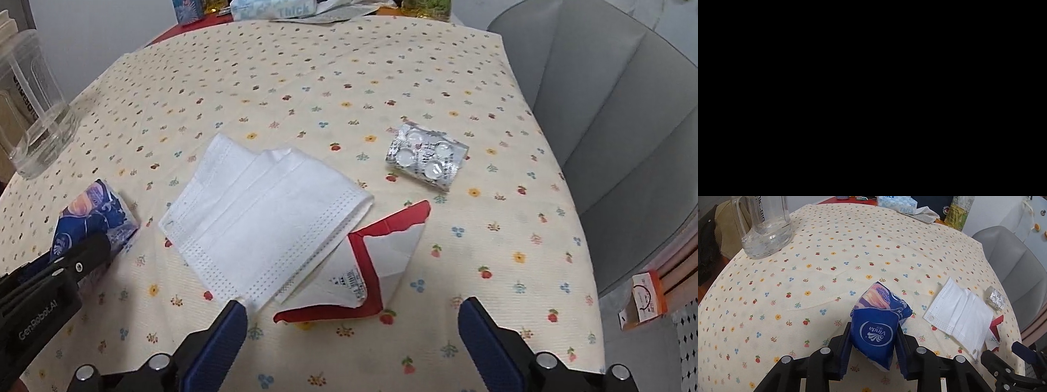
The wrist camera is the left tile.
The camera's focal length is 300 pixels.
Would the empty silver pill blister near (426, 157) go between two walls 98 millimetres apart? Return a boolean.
true
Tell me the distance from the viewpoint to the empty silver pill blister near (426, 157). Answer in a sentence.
The depth at the empty silver pill blister near (426, 157) is 162 millimetres.
